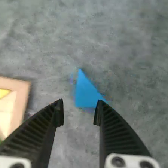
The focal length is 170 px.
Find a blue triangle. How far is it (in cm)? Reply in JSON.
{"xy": [84, 91], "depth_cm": 15.8}
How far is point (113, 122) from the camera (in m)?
0.10
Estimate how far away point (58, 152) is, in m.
0.17
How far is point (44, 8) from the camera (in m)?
0.16
